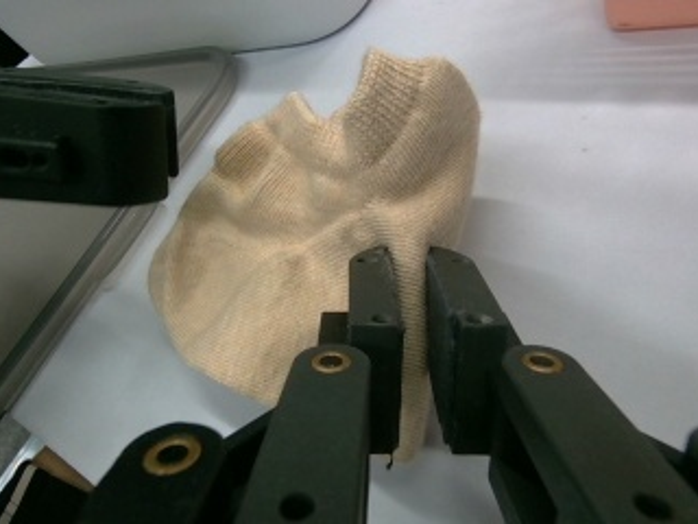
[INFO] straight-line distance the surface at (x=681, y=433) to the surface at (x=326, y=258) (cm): 8
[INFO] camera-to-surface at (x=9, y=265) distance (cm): 23
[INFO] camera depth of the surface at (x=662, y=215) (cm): 11
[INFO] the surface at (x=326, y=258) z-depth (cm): 12
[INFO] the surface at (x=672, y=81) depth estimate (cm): 13
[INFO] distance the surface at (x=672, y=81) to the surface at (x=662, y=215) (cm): 5
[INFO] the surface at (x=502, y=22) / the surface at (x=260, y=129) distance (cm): 12
